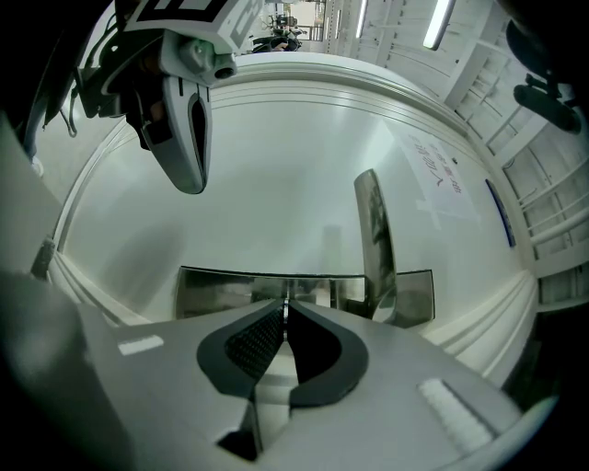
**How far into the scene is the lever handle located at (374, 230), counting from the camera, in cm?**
The lever handle located at (374, 230) lies at roughly 9.8 cm from the camera.

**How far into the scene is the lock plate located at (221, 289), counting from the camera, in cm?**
The lock plate located at (221, 289) lies at roughly 13.5 cm from the camera.

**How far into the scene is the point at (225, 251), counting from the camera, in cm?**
The point at (225, 251) lies at roughly 15.6 cm from the camera.

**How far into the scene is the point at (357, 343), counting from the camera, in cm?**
The point at (357, 343) lies at roughly 5.3 cm from the camera.

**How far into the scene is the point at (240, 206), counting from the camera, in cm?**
The point at (240, 206) lies at roughly 17.8 cm from the camera.

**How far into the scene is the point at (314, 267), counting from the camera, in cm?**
The point at (314, 267) lies at roughly 15.1 cm from the camera.

